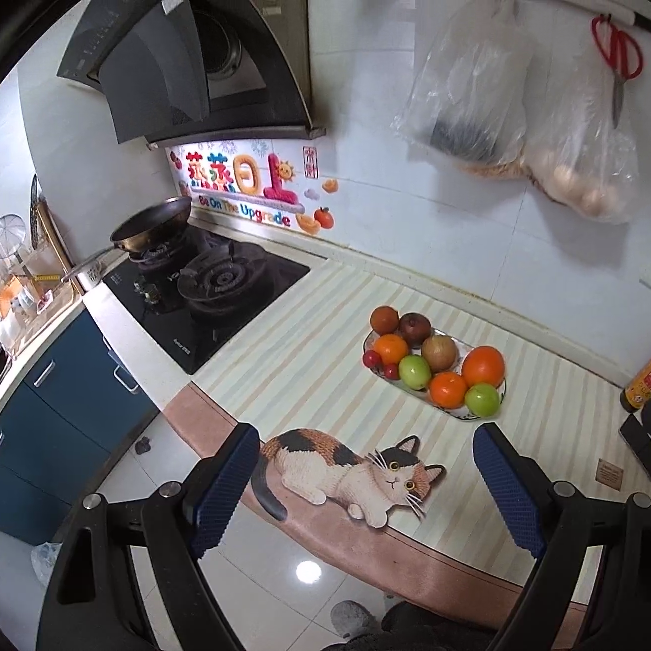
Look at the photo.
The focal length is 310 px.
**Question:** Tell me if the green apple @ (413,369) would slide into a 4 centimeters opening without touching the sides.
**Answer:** no

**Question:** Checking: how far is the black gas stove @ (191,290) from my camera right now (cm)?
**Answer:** 67.3

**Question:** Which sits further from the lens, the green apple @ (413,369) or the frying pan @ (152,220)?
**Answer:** frying pan

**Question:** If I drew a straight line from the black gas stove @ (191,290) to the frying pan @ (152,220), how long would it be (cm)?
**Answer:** 47.9

